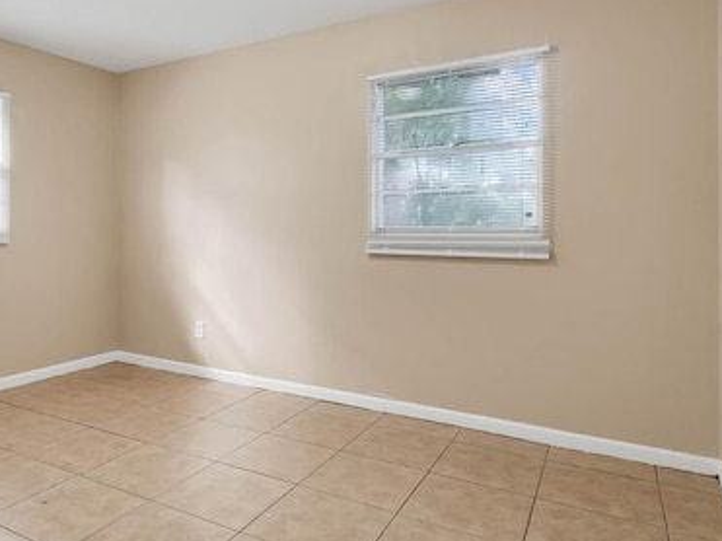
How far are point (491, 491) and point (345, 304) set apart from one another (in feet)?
4.86

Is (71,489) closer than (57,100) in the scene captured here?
Yes

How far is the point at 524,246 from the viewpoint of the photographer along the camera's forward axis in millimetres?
3286

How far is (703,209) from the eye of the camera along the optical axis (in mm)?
2964

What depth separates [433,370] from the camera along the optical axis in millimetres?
3592

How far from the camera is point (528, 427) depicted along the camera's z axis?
11.1 ft

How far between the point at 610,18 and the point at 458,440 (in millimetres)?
2434

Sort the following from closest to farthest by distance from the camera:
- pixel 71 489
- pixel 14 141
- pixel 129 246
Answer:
1. pixel 71 489
2. pixel 14 141
3. pixel 129 246

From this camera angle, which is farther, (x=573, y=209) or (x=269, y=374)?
(x=269, y=374)

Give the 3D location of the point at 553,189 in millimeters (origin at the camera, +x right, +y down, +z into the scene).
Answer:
(1034, -461, 3231)

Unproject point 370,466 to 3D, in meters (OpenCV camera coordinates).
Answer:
(0.02, 0.99, 2.94)

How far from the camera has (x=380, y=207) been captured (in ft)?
12.2

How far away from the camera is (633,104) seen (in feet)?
9.97

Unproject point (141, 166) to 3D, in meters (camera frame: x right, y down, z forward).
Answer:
(-1.95, -0.92, 4.52)

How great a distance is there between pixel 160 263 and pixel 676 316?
358 centimetres

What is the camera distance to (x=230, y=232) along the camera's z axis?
4173 millimetres

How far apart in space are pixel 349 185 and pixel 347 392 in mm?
1410

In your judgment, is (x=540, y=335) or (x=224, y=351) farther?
(x=224, y=351)

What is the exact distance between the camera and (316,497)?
2.56m

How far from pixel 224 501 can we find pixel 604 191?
8.09 feet

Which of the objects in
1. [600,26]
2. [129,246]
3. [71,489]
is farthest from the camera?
[129,246]

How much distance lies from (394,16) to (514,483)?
2.78 metres

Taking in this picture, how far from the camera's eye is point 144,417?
3.41 metres
